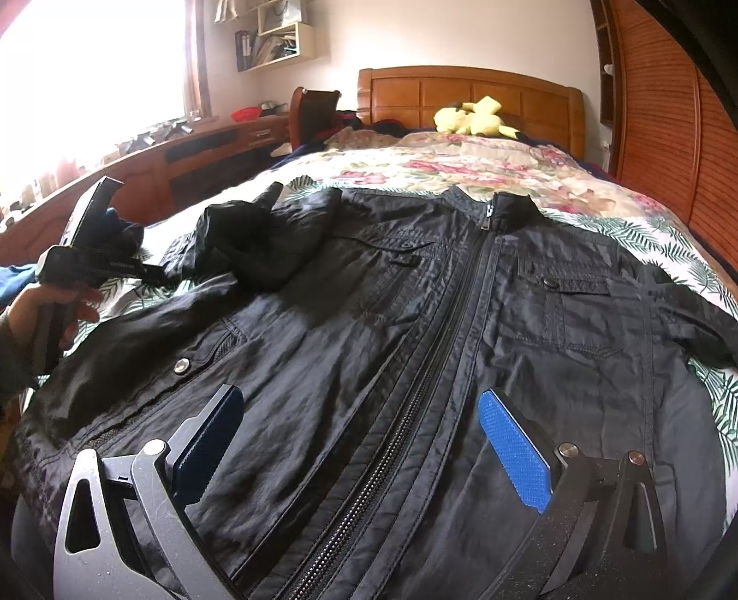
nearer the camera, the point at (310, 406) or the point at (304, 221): the point at (310, 406)
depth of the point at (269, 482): 111mm
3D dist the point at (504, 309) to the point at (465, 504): 175mm
